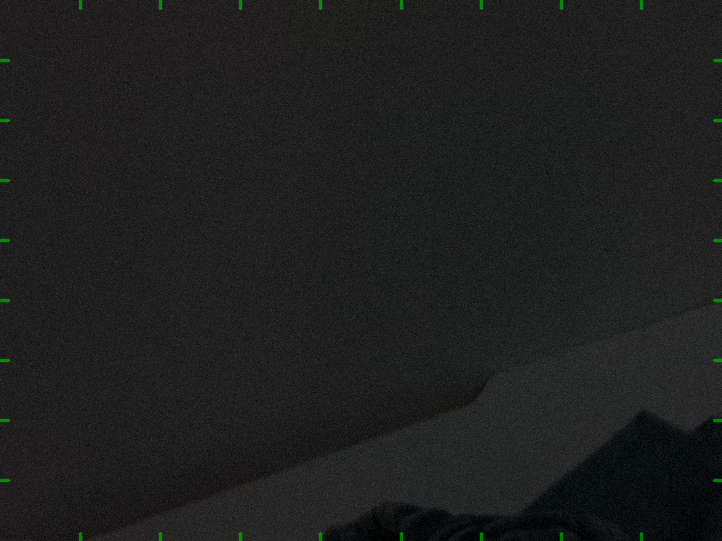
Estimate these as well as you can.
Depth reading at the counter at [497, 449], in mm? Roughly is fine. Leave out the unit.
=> 509
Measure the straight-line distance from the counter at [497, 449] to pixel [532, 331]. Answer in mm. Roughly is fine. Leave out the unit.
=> 125
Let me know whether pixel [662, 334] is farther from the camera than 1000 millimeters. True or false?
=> False
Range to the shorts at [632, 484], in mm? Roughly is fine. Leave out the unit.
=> 485
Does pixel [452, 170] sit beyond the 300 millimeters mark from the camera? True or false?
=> True
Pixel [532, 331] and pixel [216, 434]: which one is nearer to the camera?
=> pixel [216, 434]
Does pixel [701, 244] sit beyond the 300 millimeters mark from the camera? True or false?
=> True
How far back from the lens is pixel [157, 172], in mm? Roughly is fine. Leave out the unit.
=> 356
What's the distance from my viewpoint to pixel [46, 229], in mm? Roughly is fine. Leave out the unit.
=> 341
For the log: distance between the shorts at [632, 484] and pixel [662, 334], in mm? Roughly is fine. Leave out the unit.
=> 218
